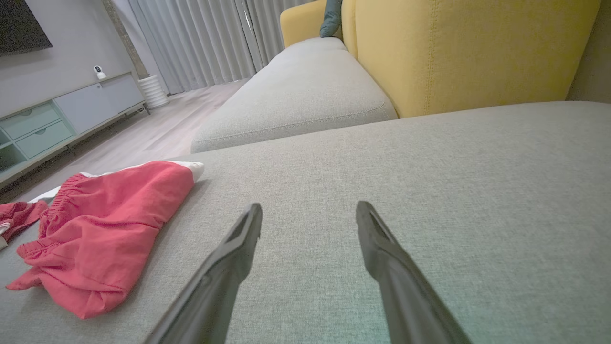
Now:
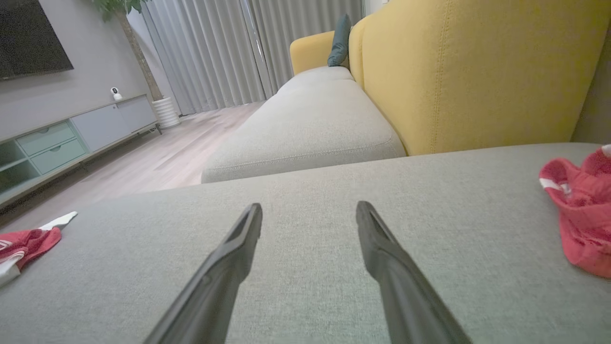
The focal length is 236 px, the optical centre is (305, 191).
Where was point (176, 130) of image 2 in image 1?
[165, 109]
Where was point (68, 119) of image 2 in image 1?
[51, 100]
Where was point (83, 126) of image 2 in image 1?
[68, 107]
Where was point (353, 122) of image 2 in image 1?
[346, 89]
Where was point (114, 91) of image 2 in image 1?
[98, 70]
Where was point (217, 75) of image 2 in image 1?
[204, 50]
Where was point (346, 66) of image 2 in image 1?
[339, 36]
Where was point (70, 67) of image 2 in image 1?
[48, 44]
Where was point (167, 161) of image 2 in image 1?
[157, 141]
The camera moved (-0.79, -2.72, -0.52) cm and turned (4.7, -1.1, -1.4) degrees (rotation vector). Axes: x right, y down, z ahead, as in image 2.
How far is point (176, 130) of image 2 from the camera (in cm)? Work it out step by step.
Same point in image 1: (165, 109)
Lens distortion: small
Corrected for the turn = (165, 109) rotated by (-4.7, 1.1, 1.4) degrees = (176, 128)
Shift in y = 128 - 130 = -2 px, too small to triangulate
Depth by eye: about 295.9 cm
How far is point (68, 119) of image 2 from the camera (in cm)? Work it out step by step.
Same point in image 1: (51, 100)
Lens distortion: too large to triangulate
Depth by eye: about 189.2 cm
